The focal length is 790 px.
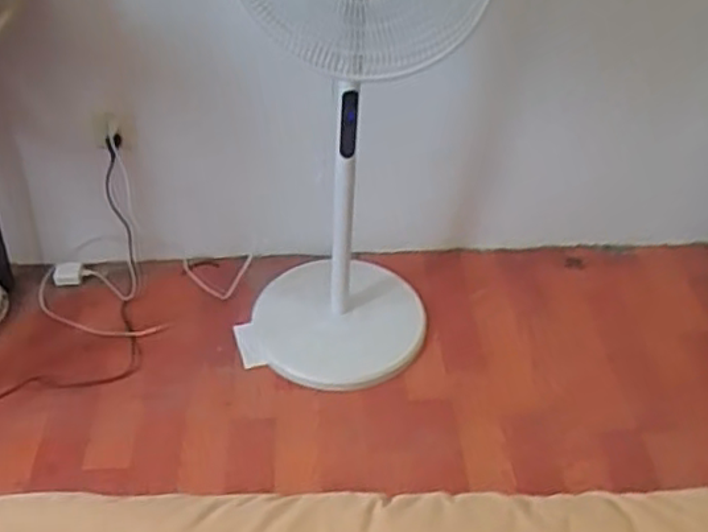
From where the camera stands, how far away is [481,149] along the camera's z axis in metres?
1.58

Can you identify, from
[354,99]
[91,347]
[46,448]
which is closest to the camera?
[354,99]

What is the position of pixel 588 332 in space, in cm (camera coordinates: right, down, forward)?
(52.1, 14.5, 176.9)

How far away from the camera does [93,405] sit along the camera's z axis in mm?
1605

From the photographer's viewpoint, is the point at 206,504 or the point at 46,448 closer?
the point at 206,504

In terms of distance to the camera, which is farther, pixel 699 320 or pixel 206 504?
pixel 699 320

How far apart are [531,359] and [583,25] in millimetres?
733

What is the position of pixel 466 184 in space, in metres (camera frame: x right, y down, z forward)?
(0.243, -0.177, 1.695)

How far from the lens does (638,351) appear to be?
1751mm

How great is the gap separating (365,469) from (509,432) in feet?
0.97

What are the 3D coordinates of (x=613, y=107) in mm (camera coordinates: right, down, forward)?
(498, -305, 1503)

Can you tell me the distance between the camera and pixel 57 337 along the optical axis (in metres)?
1.77

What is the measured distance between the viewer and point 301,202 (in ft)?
5.61

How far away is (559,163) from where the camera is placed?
1.63m

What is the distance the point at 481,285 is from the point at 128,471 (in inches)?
33.85

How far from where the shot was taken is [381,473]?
1551mm

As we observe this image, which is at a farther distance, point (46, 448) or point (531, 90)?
point (46, 448)

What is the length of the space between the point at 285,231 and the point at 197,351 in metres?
0.33

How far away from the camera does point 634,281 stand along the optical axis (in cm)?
189.5

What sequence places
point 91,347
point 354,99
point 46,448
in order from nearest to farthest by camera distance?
point 354,99, point 46,448, point 91,347

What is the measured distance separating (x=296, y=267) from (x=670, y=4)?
38.20 inches

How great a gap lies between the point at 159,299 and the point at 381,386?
0.55 metres

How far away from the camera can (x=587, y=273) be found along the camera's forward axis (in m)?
1.90
